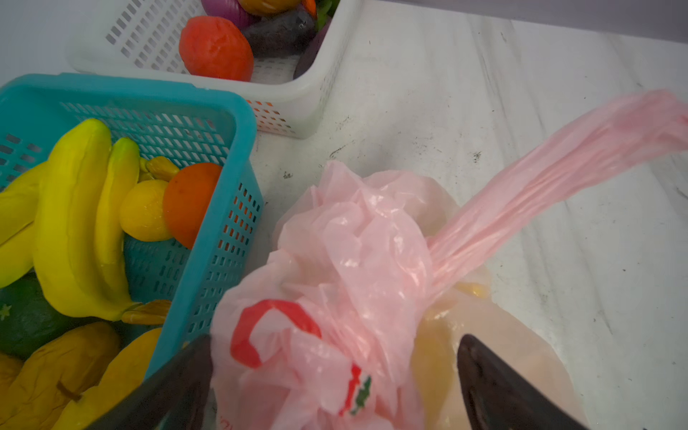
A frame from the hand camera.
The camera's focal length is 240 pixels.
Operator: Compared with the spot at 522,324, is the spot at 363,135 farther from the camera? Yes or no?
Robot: Yes
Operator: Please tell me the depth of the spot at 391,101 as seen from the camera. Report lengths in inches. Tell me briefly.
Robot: Depth: 11.2 inches.
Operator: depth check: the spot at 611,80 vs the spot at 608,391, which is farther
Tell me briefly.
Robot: The spot at 611,80.
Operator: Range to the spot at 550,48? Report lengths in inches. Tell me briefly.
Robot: About 11.0 inches from the camera.
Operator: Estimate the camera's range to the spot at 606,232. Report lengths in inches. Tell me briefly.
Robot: Estimated at 8.2 inches.
